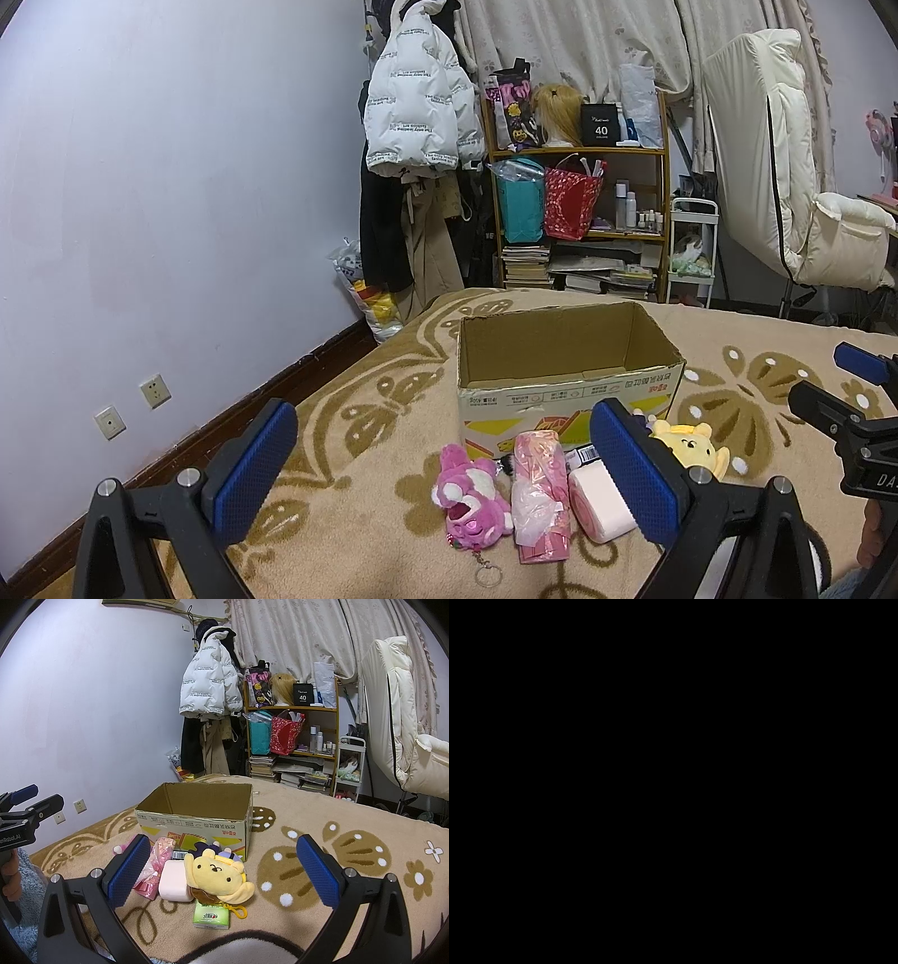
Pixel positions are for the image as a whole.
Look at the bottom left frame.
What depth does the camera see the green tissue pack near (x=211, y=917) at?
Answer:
Maybe 20.3 cm.
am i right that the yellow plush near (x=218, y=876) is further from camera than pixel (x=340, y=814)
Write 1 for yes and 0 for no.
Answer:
0
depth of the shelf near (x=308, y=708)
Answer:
The shelf near (x=308, y=708) sits about 97.2 cm away.
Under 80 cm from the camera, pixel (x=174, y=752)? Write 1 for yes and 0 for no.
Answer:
0
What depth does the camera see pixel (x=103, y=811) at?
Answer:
Maybe 111.0 cm.
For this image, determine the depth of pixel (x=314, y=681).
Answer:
Around 95.4 cm.
